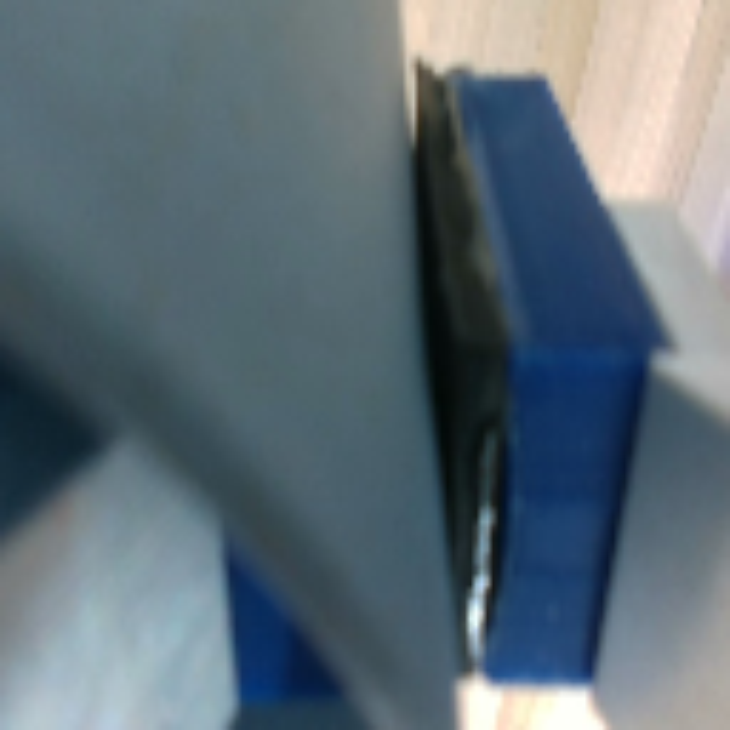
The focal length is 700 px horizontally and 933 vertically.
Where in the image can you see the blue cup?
[556, 402]

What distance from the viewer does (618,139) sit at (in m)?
0.423

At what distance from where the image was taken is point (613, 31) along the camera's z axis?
1.293 feet

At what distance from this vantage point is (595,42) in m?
0.394

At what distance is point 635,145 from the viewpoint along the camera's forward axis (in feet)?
1.404

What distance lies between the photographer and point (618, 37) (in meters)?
0.396

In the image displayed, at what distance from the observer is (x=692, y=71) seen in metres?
0.418
